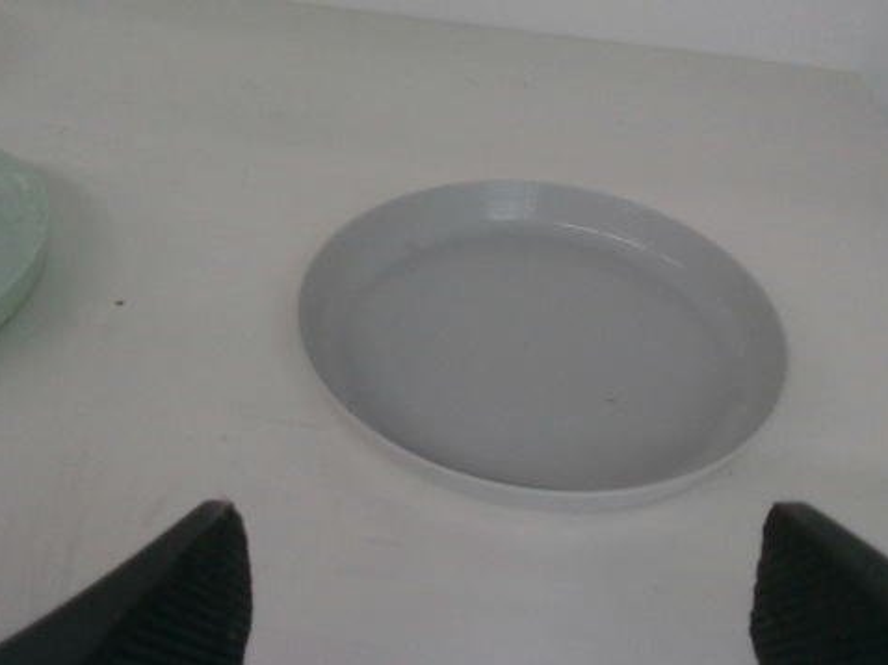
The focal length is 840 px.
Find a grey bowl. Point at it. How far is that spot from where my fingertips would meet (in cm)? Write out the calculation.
Where the fingertips would meet: pixel (503, 565), depth ≈ 11.9 cm
Grey bowl: pixel (545, 340), depth ≈ 32.8 cm
Forward = object depth - fingertip depth = 32.8 - 11.9 = 20.9 cm
Right of the fingertips ≈ 2.9 cm
Down from the fingertips ≈ -3.1 cm
Distance = √(forward² + right² + down²) = √(20.9² + 2.9² + (-3.1)²) = 21.3 cm
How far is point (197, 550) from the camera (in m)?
0.10
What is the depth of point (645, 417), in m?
0.30
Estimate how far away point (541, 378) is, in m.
0.31
